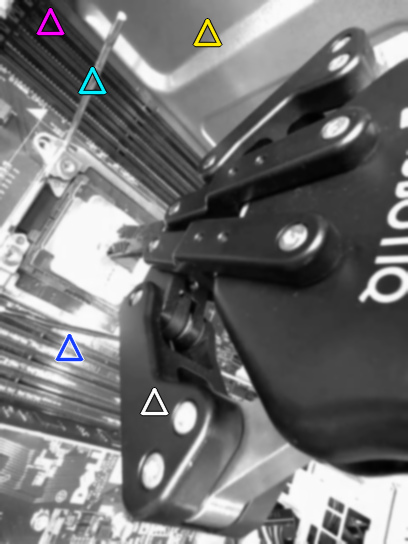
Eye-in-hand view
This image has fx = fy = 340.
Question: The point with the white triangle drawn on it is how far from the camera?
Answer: 85 millimetres.

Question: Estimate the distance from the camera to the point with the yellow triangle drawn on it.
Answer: 146 millimetres.

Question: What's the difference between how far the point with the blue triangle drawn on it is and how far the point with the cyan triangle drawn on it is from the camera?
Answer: 44 millimetres.

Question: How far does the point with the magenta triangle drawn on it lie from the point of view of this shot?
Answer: 147 millimetres.

